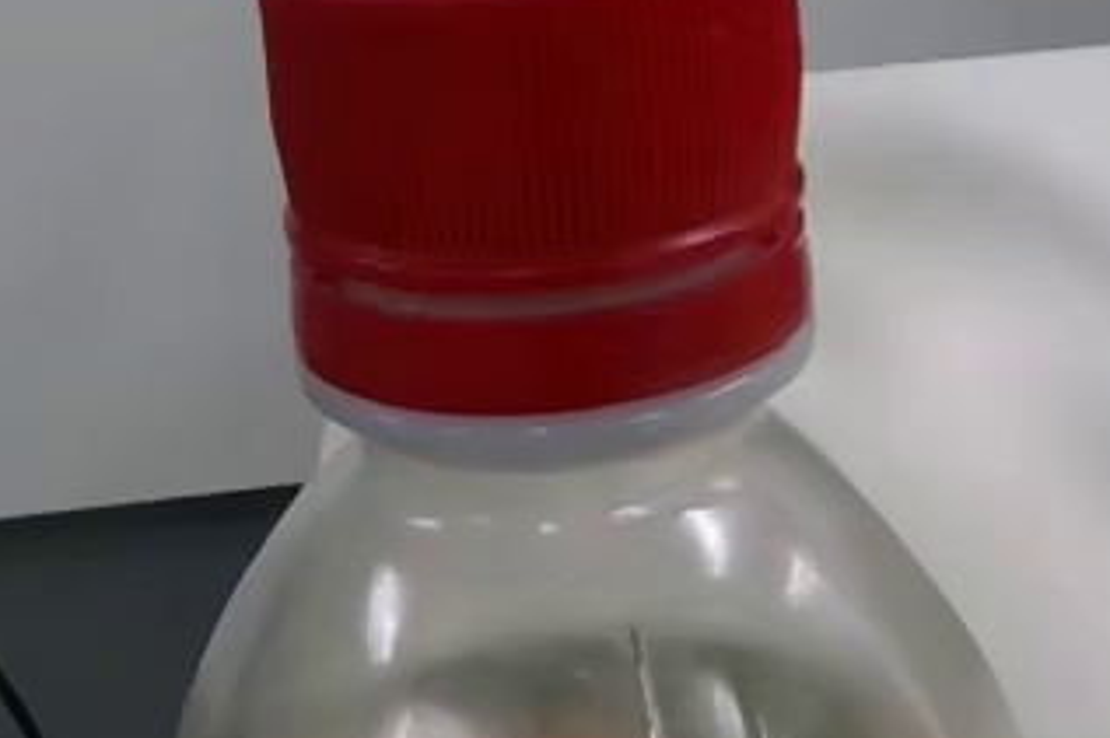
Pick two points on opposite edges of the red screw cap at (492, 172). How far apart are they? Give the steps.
Real span ≈ 2.8 cm
Edge pixels: (286, 188), (795, 149)
Span in pixels = √((795 − 286)² + (188 − 149)²) = 510 px
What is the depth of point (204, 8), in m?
1.669
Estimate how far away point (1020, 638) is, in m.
0.370
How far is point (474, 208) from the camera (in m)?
0.070
